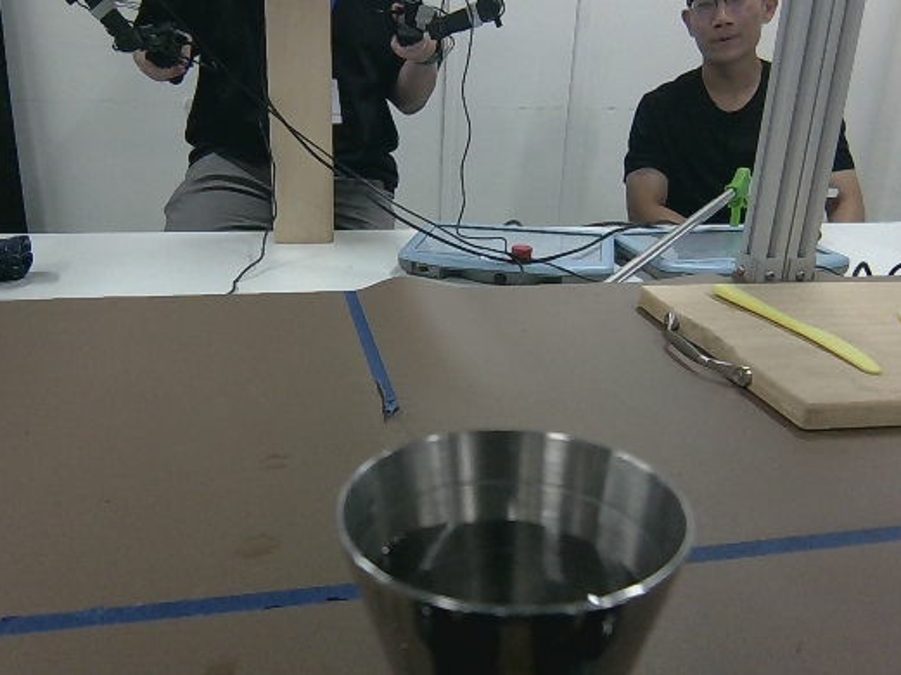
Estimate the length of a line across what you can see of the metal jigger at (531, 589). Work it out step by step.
Actual size: about 4.0 cm
Opposite edges: (360, 589), (664, 589)
Apparent size = 664 - 360 = 304 px
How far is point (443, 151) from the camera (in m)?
2.57
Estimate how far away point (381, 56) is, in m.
1.60
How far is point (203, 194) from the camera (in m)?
1.43
